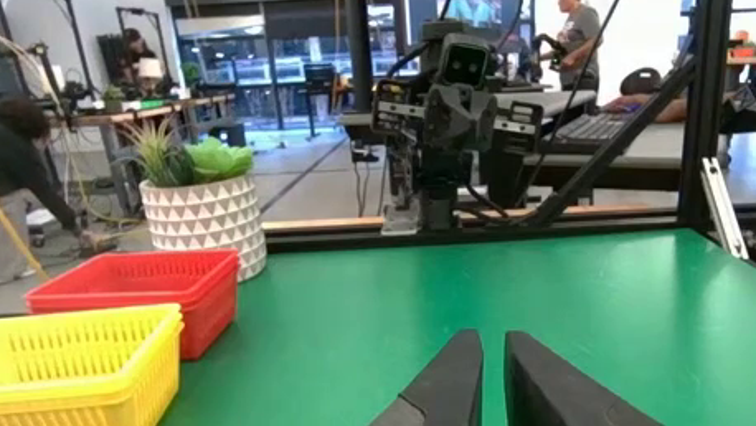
the yellow basket at [42, 393] lateral side vs the fingertips = left
hand-cam up/down offset from the tool axis to the yellow basket at [42, 393] (centimeters; count up as positive) = -12.2
